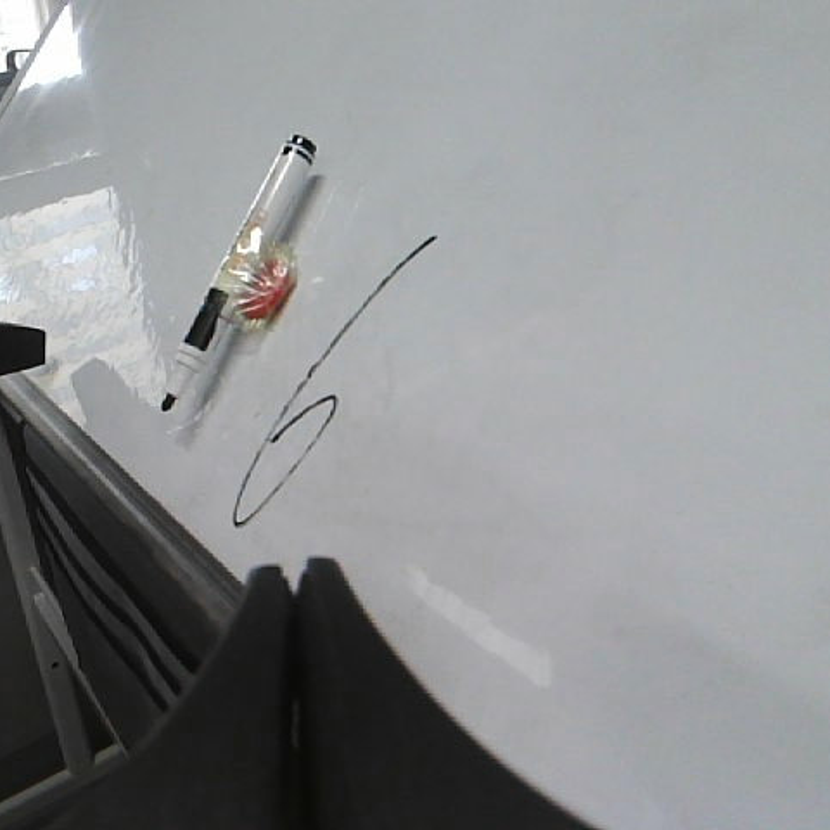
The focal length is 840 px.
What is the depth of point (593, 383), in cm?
26.4
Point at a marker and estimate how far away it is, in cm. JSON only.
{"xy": [256, 275], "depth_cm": 38.4}
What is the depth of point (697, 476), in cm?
22.9
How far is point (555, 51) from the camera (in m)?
0.335
